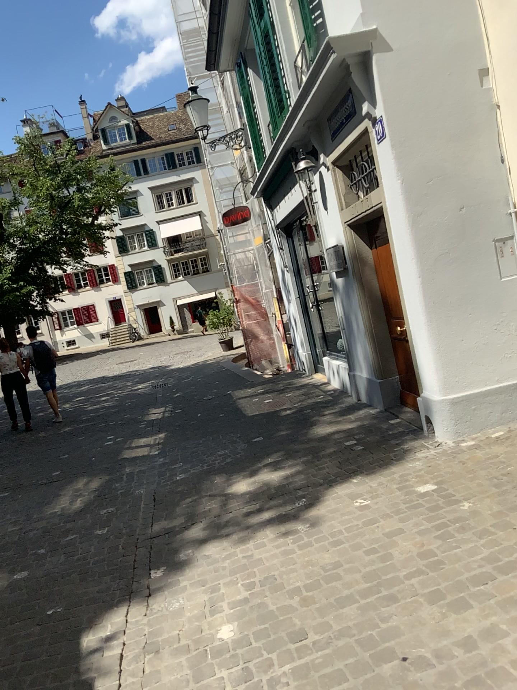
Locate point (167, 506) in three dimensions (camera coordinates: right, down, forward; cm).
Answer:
(-72, 127, 443)

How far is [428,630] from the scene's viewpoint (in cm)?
218

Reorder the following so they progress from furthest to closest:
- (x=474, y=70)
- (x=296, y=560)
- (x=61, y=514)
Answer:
(x=61, y=514) → (x=474, y=70) → (x=296, y=560)

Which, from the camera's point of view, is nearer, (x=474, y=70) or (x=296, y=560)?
(x=296, y=560)

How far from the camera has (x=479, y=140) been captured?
4.19 metres

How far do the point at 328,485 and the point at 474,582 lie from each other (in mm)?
1644

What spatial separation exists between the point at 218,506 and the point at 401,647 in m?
2.19

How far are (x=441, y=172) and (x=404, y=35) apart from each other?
1013 mm

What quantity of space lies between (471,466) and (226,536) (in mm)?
1642

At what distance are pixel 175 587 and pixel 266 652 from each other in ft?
3.01

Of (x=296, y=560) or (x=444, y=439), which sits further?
(x=444, y=439)

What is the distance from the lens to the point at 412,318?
14.2 feet

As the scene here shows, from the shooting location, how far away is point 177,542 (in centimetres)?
370

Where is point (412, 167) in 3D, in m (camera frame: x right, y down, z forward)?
(1.11, -1.28, 4.18)

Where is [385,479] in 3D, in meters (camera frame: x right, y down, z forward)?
(0.84, 0.91, 3.81)

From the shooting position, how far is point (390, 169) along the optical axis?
4.16 meters

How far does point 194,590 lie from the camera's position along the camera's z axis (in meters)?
3.00

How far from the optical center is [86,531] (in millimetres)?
4281

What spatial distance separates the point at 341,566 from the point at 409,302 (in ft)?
7.21

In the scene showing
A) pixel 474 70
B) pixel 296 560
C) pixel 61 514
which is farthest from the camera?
pixel 61 514

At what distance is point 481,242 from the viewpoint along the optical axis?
13.9 ft

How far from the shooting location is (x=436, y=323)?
14.0 ft
